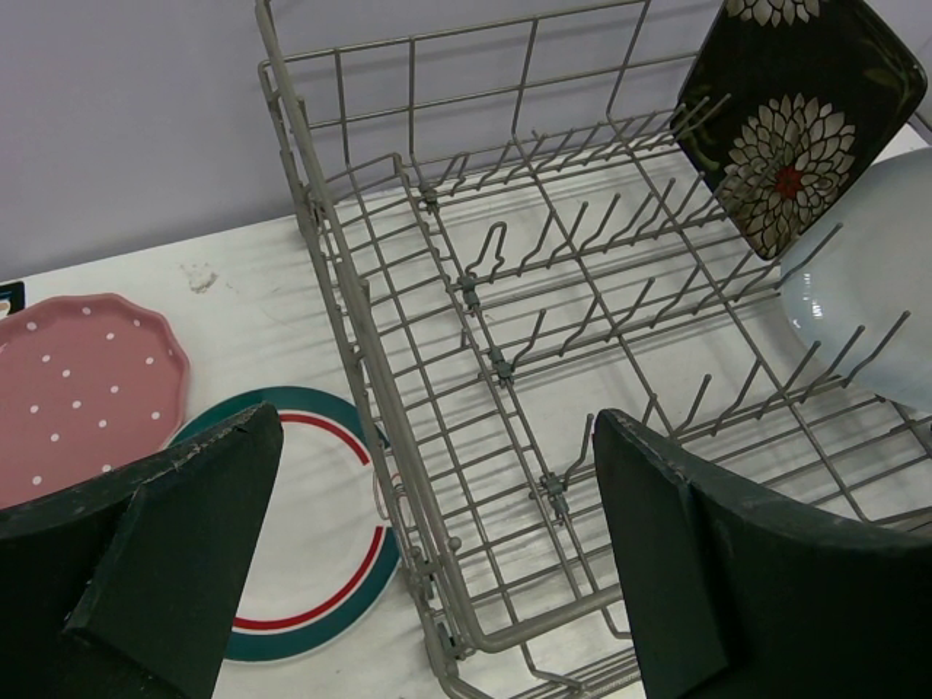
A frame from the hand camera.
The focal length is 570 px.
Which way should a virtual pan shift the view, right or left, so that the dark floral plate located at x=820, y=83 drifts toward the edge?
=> left
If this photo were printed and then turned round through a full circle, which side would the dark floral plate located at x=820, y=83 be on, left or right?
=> right
